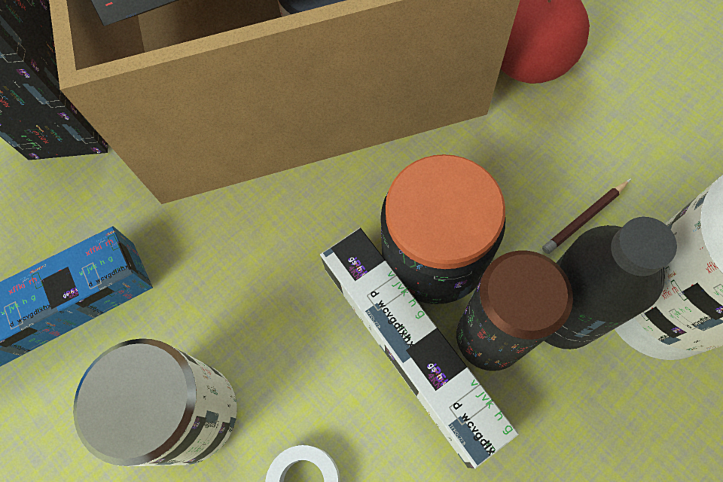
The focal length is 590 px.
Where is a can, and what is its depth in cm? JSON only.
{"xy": [153, 406], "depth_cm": 34.6}
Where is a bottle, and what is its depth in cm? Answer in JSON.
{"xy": [613, 277], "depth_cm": 33.6}
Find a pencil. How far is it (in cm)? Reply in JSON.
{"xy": [584, 218], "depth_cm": 48.5}
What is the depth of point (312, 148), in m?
0.50
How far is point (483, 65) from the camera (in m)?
0.46
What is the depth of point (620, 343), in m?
0.46
